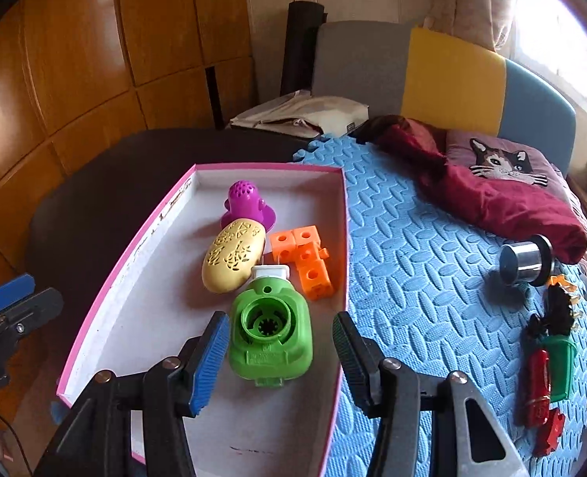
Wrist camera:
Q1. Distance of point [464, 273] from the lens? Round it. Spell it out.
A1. Nineteen centimetres

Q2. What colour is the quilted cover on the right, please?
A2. Light blue.

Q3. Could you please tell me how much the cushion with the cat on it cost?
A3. Can't tell from the photo.

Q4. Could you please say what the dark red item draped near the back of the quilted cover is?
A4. It looks like a piece of dark red fabric.

